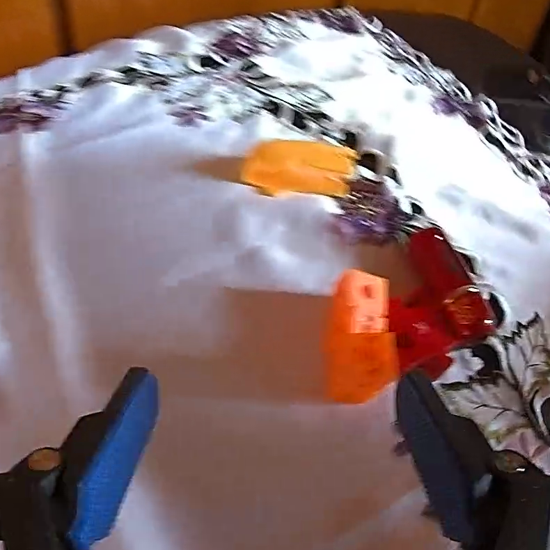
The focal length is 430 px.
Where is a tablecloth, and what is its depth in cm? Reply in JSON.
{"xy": [34, 262], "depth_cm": 21.3}
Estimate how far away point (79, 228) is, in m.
0.233
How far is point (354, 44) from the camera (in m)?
0.417
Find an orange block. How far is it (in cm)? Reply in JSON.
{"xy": [359, 345], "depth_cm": 17.6}
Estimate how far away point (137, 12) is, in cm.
41.1
